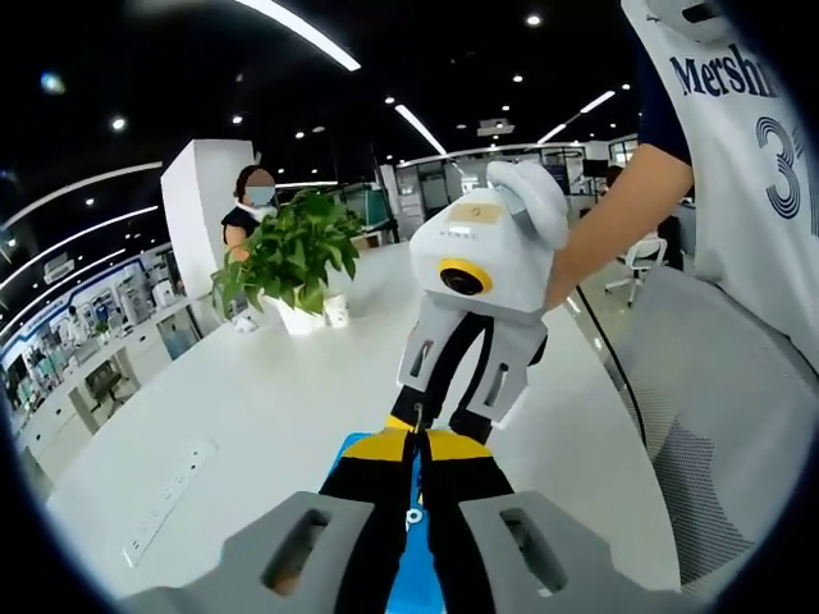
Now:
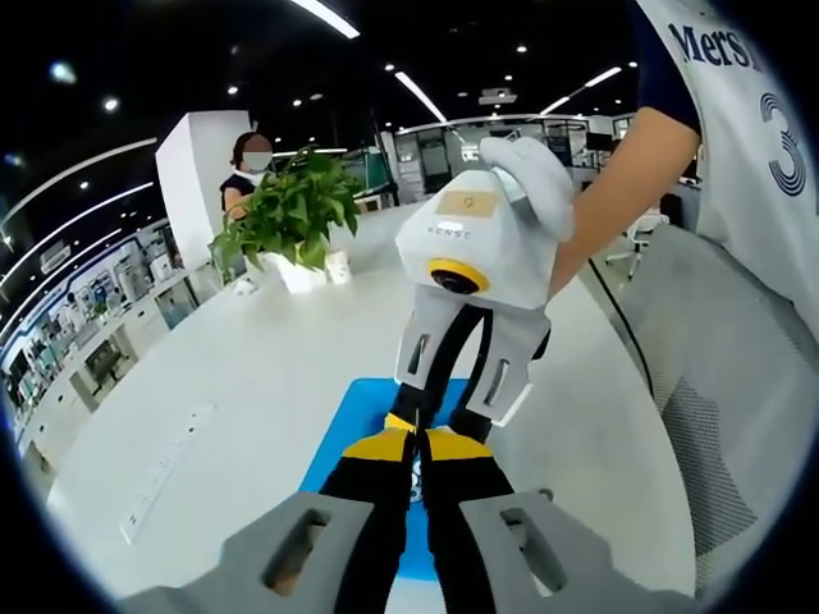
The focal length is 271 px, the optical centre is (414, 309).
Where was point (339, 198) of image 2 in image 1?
[337, 244]
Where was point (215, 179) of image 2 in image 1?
[218, 208]
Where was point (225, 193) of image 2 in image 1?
[227, 229]
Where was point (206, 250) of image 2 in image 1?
[209, 279]
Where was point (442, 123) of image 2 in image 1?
[441, 155]
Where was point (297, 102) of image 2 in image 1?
[300, 135]
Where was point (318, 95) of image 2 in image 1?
[320, 127]
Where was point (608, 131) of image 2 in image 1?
[604, 156]
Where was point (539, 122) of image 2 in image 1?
[537, 151]
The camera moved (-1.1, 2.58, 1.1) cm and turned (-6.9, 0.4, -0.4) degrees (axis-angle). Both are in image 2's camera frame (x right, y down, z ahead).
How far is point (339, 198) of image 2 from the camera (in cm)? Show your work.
In image 1: (337, 244)
Lens distortion: too large to triangulate
Depth by eye ≈ 53.9 cm
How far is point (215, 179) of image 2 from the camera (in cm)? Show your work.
In image 1: (218, 208)
Lens distortion: too large to triangulate
Depth by eye ≈ 214.5 cm
